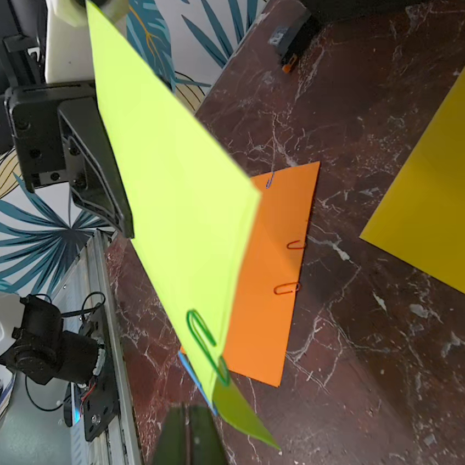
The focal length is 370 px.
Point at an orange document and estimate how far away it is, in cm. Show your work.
Pixel: (268, 282)
Endpoints: (250, 376), (286, 168)
Apparent size = sqrt((286 - 250)^2 + (376 - 168)^2) = 211 px
Physical size ≈ 21.0 cm
Distance = focal length * physical size / apparent size = 370 * 21.0 / 211 = 36.8 cm
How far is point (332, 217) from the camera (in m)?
0.348
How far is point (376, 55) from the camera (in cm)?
38.5
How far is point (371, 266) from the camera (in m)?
0.299
